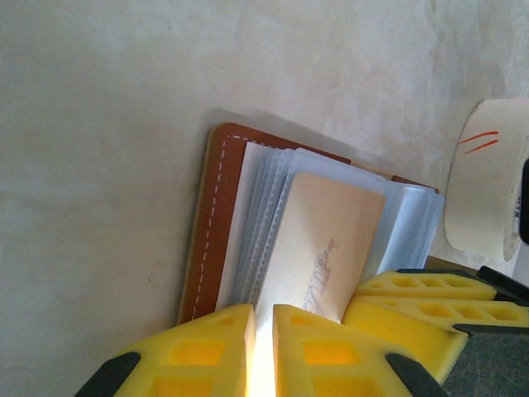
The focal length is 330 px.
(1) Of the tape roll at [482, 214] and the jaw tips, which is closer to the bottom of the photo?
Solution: the jaw tips
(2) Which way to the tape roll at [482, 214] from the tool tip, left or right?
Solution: right
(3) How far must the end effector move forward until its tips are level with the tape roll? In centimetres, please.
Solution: ~11.5cm
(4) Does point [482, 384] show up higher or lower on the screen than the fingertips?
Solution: lower
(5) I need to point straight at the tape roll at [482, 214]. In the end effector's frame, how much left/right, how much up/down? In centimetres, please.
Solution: right: 14.3cm, down: 2.7cm
